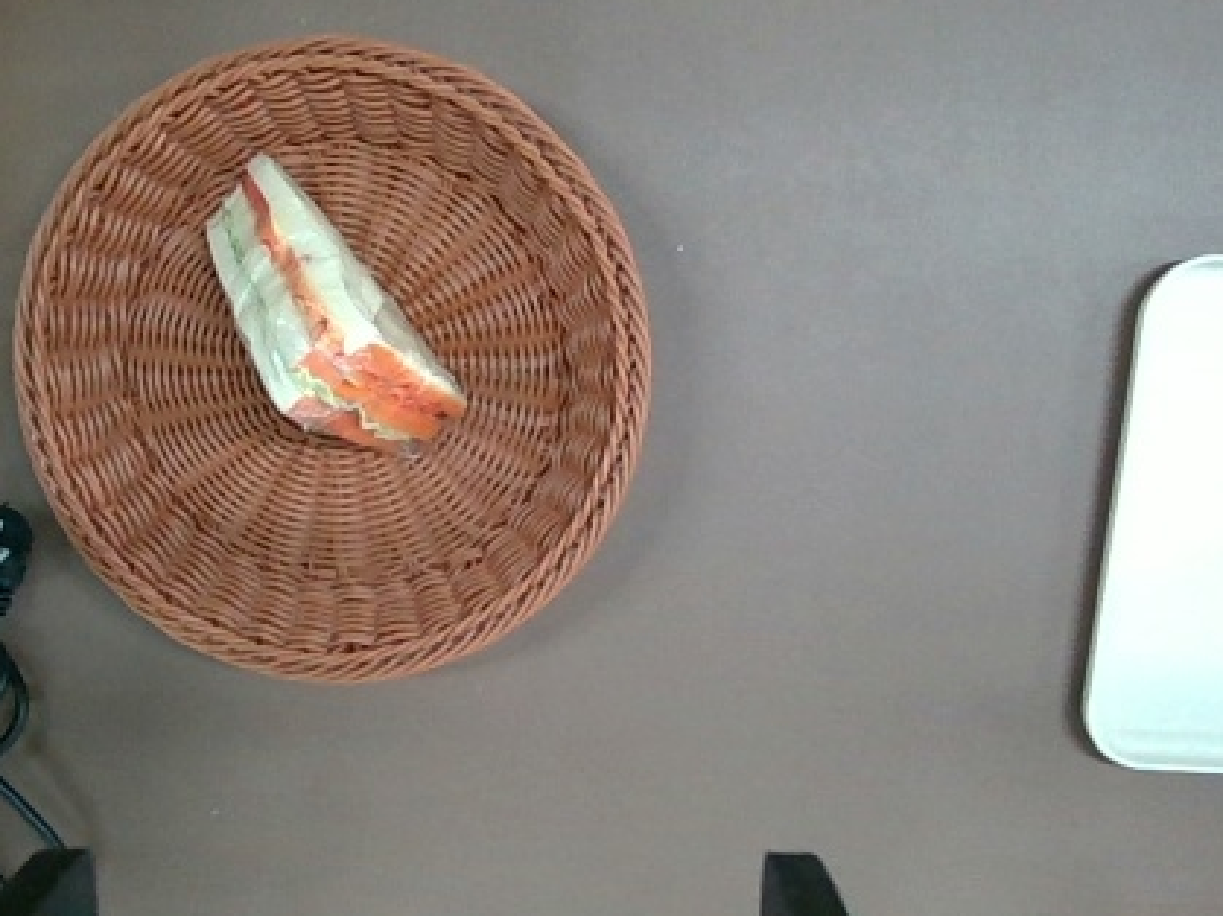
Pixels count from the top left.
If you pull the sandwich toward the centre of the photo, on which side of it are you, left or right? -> right
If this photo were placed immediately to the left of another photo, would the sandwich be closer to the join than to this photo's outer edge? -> no
